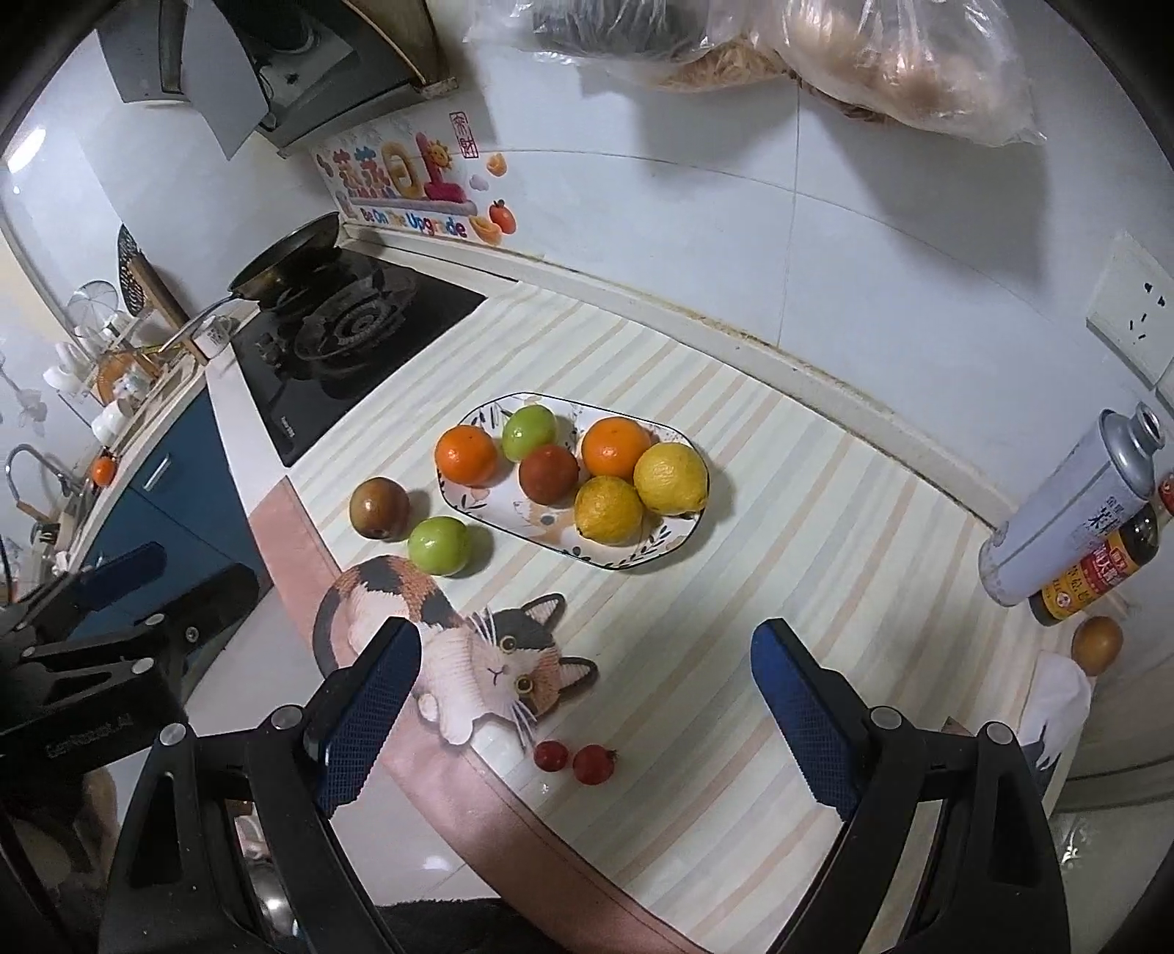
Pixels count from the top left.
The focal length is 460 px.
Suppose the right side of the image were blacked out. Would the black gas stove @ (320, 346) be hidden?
no

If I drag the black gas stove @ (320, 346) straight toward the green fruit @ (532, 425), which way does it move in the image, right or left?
right

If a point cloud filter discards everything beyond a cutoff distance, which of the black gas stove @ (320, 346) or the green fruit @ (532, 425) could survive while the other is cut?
the green fruit

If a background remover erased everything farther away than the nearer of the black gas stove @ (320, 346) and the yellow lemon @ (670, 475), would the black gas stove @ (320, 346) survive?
no

